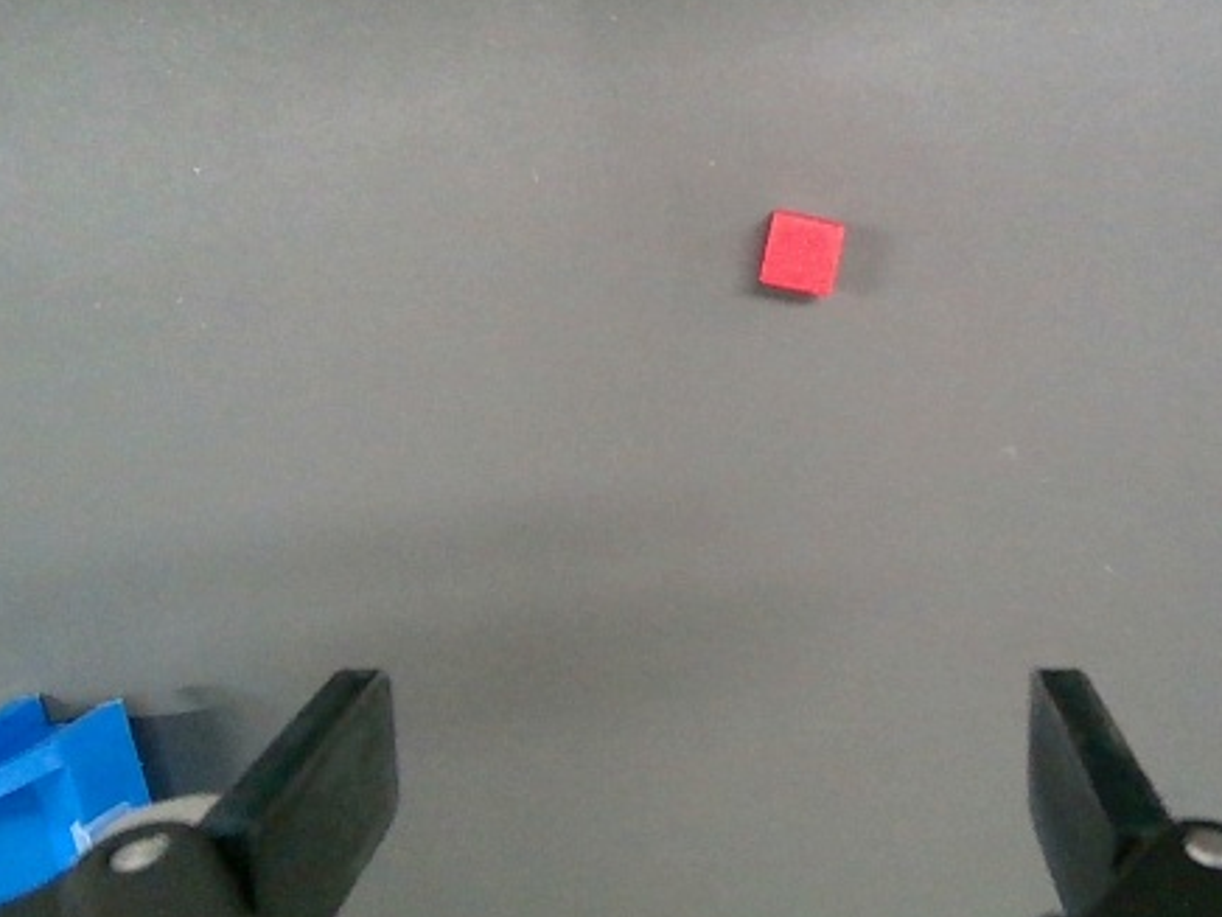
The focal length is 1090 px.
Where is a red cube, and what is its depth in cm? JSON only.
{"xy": [800, 265], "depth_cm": 54.8}
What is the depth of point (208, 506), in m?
0.586
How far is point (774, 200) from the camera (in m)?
0.565
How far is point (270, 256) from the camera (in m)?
0.569
